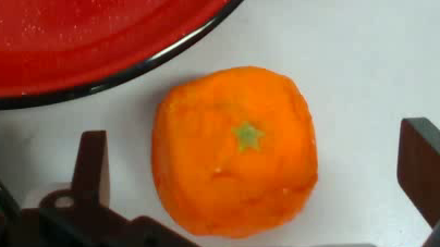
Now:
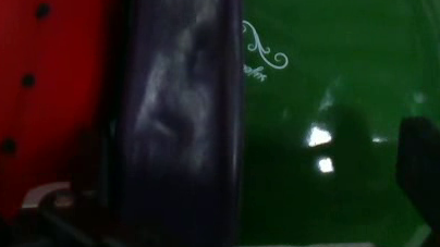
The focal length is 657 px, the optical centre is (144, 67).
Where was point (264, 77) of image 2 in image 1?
out of view
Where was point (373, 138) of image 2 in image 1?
out of view
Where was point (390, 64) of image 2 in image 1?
out of view
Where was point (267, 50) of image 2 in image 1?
out of view
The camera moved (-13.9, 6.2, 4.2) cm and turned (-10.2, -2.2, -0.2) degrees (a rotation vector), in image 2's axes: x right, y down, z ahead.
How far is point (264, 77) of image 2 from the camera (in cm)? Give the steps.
In image 1: out of view, so can't triangulate
Estimated depth ≈ 21.4 cm
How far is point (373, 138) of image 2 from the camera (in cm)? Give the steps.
In image 1: out of view, so can't triangulate
Estimated depth ≈ 21.1 cm
